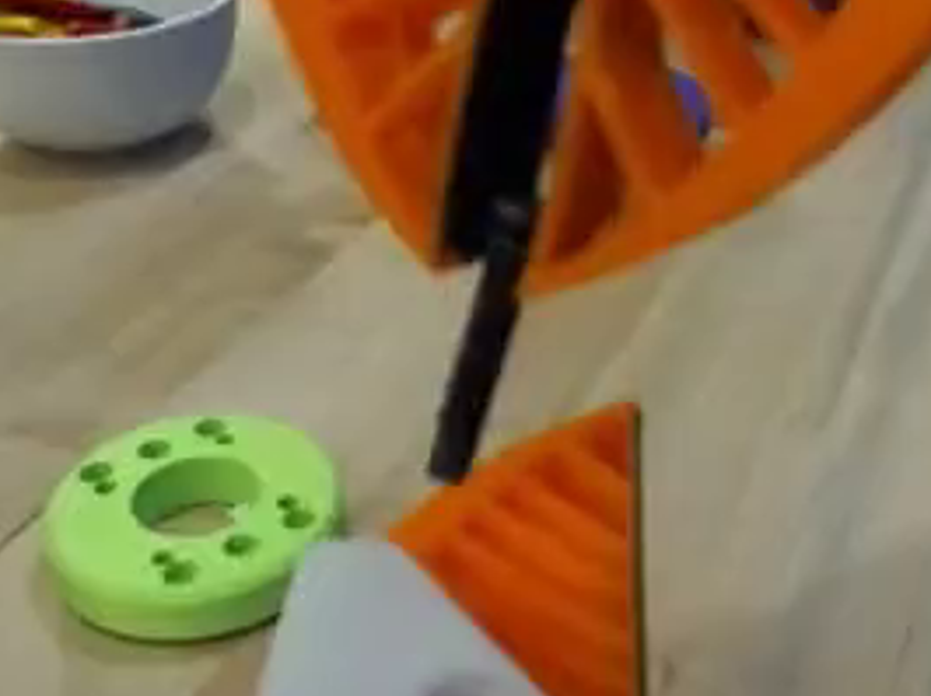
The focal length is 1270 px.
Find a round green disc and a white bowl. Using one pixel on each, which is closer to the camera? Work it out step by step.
Round green disc: at (187, 515), depth ~ 41.2 cm
White bowl: at (75, 92), depth ~ 56.6 cm
Comparison: 41.2 < 56.6
Answer: round green disc
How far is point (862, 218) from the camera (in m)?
0.613
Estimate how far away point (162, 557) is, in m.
0.374
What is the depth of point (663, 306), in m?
0.537
